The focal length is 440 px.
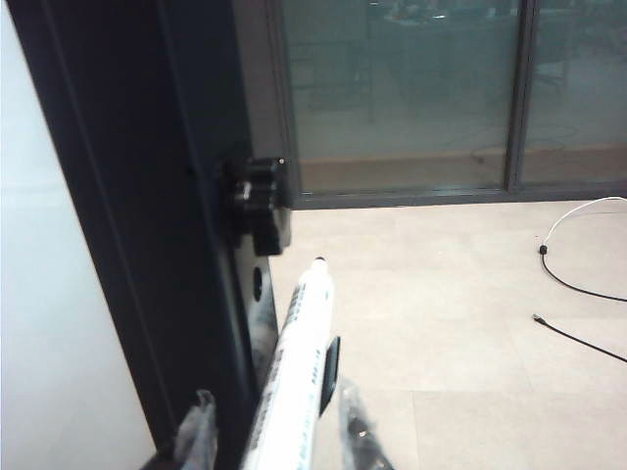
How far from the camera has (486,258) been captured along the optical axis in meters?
1.759

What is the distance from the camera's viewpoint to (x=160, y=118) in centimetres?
7.7

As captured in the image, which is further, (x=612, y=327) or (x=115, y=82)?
(x=612, y=327)

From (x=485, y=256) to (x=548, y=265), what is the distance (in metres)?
0.222

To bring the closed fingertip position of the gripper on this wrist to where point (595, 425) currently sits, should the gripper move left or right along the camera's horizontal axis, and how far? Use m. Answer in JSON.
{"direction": "right", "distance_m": 0.656}

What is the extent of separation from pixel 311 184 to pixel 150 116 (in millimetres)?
2126

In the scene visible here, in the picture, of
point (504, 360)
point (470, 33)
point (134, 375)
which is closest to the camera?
point (134, 375)

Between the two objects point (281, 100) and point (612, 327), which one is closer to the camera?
point (612, 327)

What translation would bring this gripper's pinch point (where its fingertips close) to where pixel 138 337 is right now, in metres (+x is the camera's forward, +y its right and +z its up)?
(0.011, -0.034, 0.012)

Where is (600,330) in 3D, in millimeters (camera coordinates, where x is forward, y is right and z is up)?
(1336, 839, -289)

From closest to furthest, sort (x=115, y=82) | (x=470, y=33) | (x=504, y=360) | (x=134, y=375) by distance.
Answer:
(x=115, y=82) → (x=134, y=375) → (x=504, y=360) → (x=470, y=33)

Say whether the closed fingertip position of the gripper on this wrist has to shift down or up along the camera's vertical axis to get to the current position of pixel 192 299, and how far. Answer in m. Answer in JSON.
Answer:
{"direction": "up", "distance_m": 0.023}

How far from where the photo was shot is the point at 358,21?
187.0cm

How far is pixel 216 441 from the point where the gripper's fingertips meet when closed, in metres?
0.018

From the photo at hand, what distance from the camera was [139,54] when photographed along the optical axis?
0.237ft

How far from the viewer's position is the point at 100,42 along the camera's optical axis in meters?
0.072

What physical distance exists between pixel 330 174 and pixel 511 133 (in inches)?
32.75

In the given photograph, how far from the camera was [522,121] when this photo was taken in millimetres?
1959

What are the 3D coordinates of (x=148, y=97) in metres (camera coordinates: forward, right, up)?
(0.075, -0.029, 0.023)

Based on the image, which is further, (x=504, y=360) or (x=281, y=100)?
(x=281, y=100)

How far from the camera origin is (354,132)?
2.060m

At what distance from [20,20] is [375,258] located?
5.818ft

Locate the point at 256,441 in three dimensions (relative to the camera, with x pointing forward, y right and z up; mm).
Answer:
(96, -14, -45)

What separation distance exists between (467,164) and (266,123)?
3.139 ft

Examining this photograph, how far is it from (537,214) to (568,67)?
639 millimetres

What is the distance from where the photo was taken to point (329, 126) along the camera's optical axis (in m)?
2.059

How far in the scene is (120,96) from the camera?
0.076 meters
